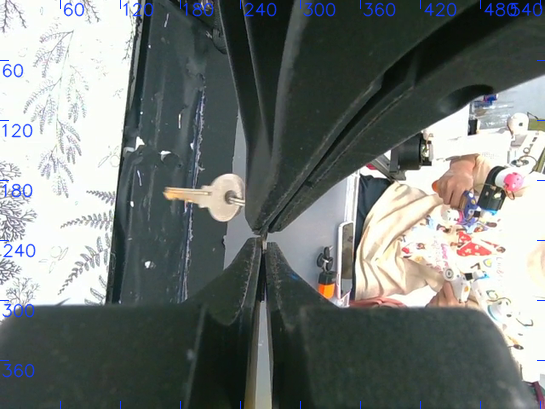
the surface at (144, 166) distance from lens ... 27 cm
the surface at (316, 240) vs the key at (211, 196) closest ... The key at (211, 196)
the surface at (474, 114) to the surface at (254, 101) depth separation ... 185 cm
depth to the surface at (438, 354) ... 3 cm
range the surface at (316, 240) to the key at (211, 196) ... 44 cm
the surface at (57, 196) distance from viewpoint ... 21 cm
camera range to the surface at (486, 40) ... 5 cm
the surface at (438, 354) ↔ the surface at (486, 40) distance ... 4 cm
